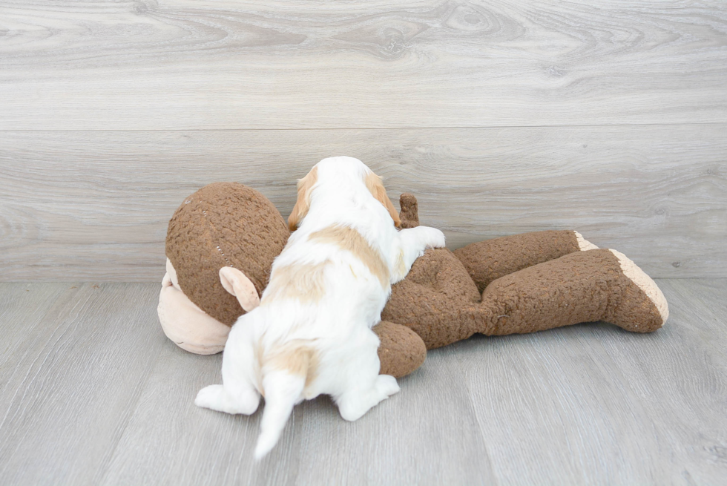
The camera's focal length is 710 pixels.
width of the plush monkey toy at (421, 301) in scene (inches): 8.4
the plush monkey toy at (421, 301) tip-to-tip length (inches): 22.9
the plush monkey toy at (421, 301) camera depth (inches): 32.3
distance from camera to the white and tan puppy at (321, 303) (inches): 27.7
